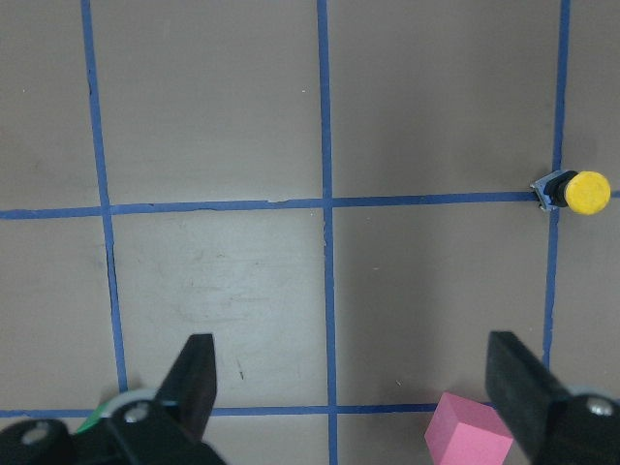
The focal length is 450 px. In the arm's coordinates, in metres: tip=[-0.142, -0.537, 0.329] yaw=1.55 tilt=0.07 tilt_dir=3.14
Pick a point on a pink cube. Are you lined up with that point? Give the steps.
Pink cube: pixel (468, 433)
Where the gripper would land: (336, 226)
Error right in the image ≈ 0.130 m
Error up in the image ≈ -0.205 m
Image right, in the arm's axes = (cos(yaw), sin(yaw)) = (cos(1.55), sin(1.55)) = (0.021, 1.000)
Image up, in the arm's axes = (-sin(yaw), cos(yaw)) = (-1.000, 0.021)
Move = error right × image right + error up × image up = 0.130 × (0.021, 1.000) + (-0.205) × (-1.000, 0.021) = (0.208, 0.126) m
Target = tip + move = (-0.142, -0.537) + (0.208, 0.126) = (0.066, -0.411) m
Distance to move = √(0.208² + 0.126²) = 0.243 m
Lined up (within 0.02 m)? 0.243 ≥ 0.02, so no
